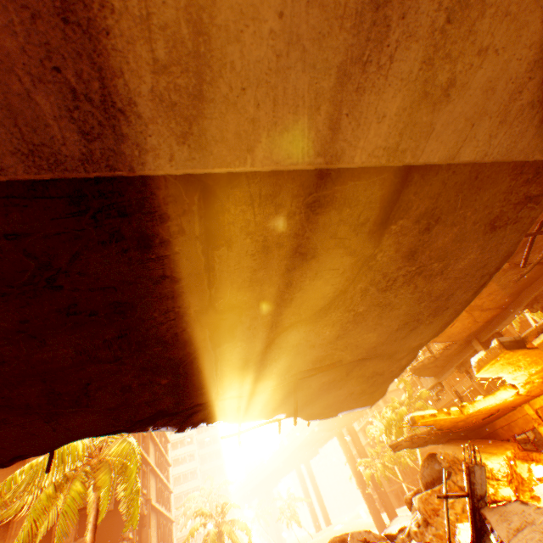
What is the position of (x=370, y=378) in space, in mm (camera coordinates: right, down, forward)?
(1200, 1303, 3297)

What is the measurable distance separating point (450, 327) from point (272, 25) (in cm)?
1418

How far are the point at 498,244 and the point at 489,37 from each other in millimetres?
1825

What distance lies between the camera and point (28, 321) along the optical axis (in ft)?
3.85

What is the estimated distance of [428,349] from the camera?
1625cm

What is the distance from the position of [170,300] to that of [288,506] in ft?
215

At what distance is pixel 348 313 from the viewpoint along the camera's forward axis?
1.95 meters

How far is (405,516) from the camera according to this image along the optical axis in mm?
11539

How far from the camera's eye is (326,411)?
143 inches

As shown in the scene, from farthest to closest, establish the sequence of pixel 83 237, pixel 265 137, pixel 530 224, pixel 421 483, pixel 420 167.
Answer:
pixel 421 483
pixel 530 224
pixel 420 167
pixel 83 237
pixel 265 137

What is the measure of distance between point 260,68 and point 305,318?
1513 millimetres

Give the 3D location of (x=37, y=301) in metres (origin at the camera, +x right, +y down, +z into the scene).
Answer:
(-0.98, 0.13, 1.13)

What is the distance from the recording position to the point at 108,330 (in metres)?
1.35

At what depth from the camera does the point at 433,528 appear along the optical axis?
390 inches

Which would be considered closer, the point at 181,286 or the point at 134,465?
the point at 181,286

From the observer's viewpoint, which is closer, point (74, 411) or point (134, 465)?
point (74, 411)

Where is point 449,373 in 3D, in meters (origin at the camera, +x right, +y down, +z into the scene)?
(9.79, 5.63, 14.96)

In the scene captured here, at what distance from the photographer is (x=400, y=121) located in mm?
726

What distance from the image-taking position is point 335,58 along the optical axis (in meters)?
0.58

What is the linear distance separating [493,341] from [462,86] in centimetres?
883

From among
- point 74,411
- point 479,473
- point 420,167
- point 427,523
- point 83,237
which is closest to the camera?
point 83,237

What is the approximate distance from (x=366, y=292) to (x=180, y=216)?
4.26 feet

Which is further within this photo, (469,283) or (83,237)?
(469,283)
